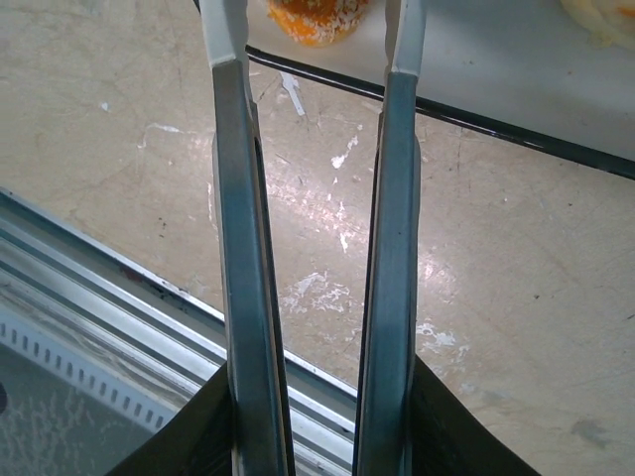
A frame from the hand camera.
Question: How far away does the tray at pixel (476,59) sit from the point where this was shot?
Answer: about 161 mm

Question: Is the camera closer to the surface at (306,297) than to the surface at (493,228)? Yes or no?
Answer: no

Question: The surface at (194,296) farther than the surface at (571,291) by?
Answer: about 66 mm

Question: What's the distance between the surface at (306,297) and the tray at pixel (476,59)?
Answer: about 152 mm

Question: The surface at (178,135) nearer to the lens than the surface at (301,381)? Yes or no?
Answer: yes

Question: Compute the norm of the vector from the surface at (493,228) to the surface at (571,291).
Answer: about 51 mm

Question: Find the depth of the surface at (460,300).
Answer: about 210 mm

Question: How far off is the surface at (460,300) from the surface at (194,296)?
Answer: about 166 mm

